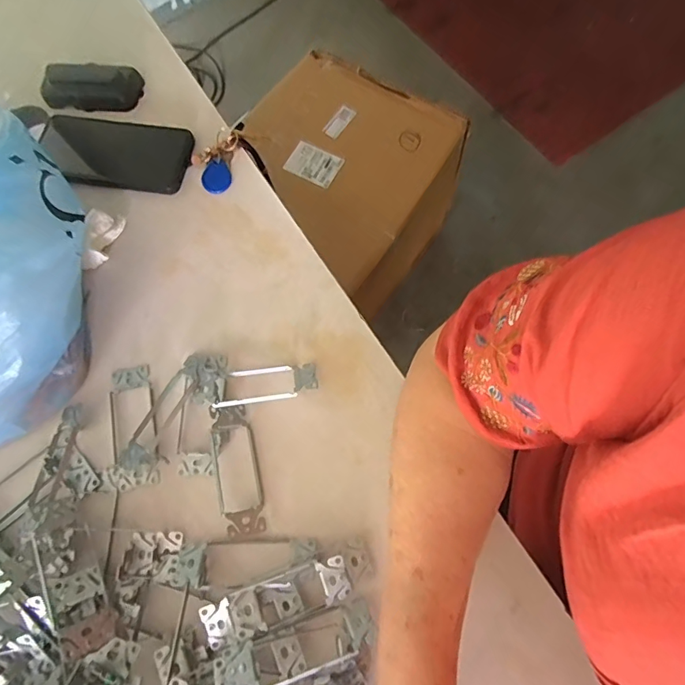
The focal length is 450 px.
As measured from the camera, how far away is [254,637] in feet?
1.050

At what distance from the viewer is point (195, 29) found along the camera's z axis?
157.3 cm

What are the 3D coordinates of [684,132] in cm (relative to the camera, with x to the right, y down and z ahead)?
(103.9, -63.8, 137.3)

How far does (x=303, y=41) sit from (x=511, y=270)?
1.515 metres

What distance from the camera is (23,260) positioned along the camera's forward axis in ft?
1.093

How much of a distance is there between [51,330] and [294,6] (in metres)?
1.511

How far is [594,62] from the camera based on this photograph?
1.400 m

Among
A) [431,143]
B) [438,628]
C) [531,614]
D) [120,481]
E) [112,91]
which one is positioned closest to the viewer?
[438,628]

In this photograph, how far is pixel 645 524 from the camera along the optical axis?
0.668ft

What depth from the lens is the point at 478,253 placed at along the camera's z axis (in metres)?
1.221

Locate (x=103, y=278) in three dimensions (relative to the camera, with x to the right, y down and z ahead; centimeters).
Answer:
(-23.4, -6.3, 44.2)

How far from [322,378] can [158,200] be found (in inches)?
10.13

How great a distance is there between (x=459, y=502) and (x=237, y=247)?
0.309 m

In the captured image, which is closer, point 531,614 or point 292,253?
point 531,614

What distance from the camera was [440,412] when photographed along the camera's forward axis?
1.031 feet

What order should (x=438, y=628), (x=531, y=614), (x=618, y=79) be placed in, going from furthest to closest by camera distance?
(x=618, y=79) > (x=531, y=614) > (x=438, y=628)

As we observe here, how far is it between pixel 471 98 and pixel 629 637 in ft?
4.890

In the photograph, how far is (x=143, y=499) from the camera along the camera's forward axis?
37.7 centimetres

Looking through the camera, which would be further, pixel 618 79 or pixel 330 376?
pixel 618 79

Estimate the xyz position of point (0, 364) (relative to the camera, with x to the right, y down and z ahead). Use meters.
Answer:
(-0.256, 0.016, 0.338)

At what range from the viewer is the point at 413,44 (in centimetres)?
145.9

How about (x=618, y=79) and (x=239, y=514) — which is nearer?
(x=239, y=514)

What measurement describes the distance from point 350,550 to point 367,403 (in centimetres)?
11.7
